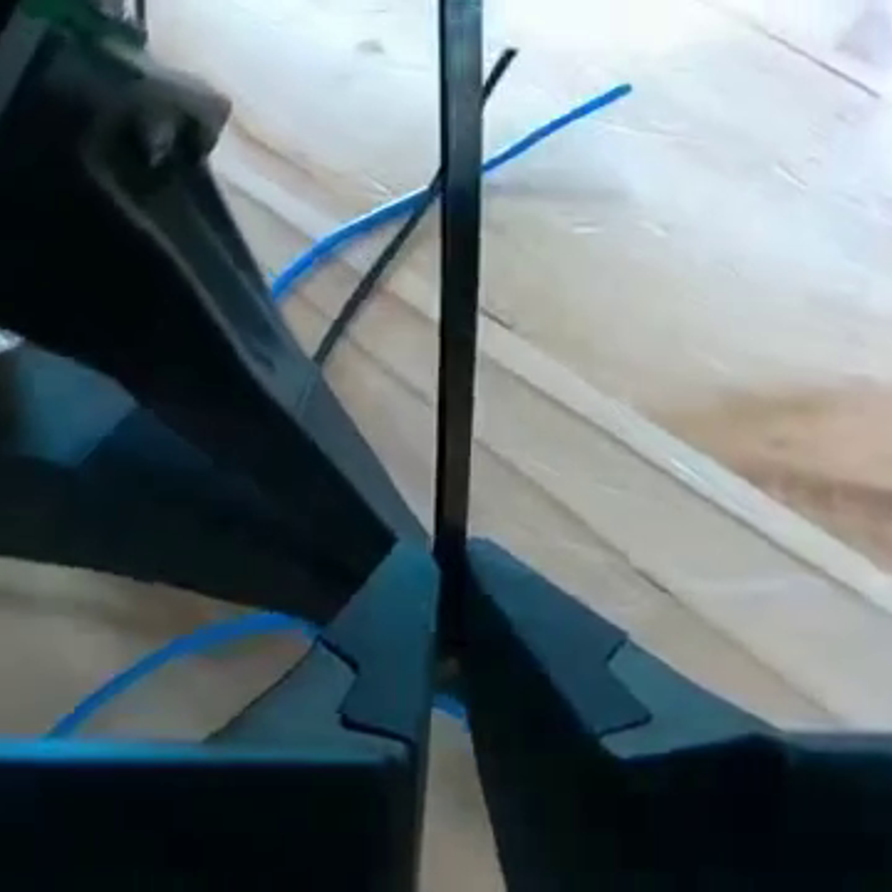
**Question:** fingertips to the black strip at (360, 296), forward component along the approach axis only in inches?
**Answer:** The black strip at (360, 296) is 2.7 inches ahead.

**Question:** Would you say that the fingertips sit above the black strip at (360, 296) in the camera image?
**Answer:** Nope.

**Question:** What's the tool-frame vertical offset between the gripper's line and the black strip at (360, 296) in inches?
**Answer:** Moving 1.1 inches up aligns it.

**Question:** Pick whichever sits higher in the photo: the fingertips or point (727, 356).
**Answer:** In the photo, point (727, 356) appears higher than the fingertips.

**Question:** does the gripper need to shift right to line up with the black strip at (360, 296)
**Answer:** nope

